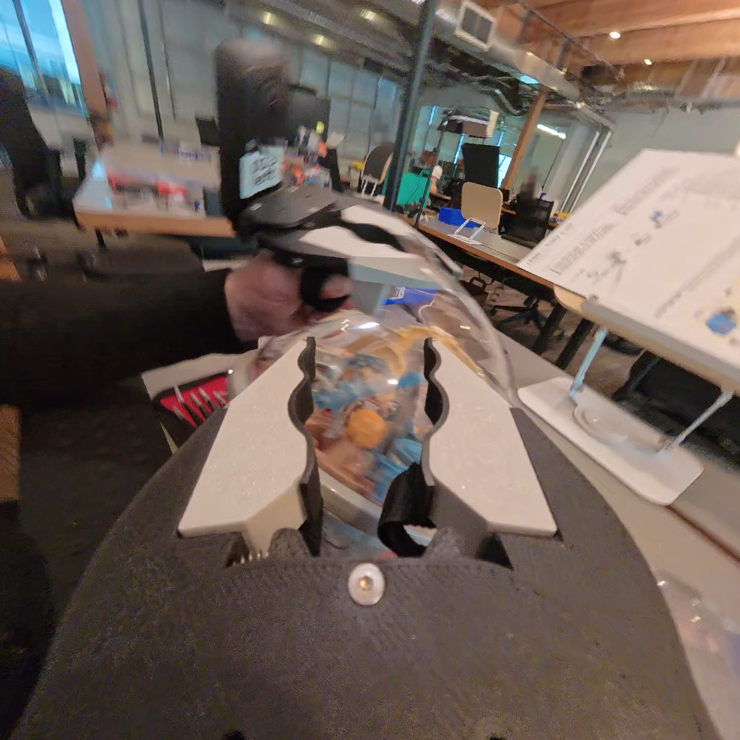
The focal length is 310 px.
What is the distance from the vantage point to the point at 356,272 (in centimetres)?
19.9

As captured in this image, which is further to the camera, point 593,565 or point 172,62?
point 172,62

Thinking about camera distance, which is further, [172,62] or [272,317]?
[172,62]

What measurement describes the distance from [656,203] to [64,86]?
629.0cm

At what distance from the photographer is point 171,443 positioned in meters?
0.318

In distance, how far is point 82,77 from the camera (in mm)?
3324

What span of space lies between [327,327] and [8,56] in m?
6.441

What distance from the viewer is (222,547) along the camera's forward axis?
58 mm

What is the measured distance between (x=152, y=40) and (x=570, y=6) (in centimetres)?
616.4

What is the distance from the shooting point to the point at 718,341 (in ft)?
1.140

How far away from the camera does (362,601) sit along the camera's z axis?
0.048 metres

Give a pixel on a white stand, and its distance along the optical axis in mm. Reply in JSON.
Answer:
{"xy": [600, 432], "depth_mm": 457}

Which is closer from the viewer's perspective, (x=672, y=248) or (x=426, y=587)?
(x=426, y=587)

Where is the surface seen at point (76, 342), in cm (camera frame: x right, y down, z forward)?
(-25.2, -2.4, 26.7)

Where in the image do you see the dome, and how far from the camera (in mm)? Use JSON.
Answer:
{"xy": [472, 320], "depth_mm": 195}

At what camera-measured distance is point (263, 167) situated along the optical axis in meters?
0.220

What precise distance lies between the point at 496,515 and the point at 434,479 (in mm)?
14

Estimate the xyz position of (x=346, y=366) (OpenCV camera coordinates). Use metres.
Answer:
(-0.013, -0.002, 0.178)

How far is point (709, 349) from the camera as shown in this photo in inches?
13.07

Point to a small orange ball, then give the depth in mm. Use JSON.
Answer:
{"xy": [366, 428], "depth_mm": 161}
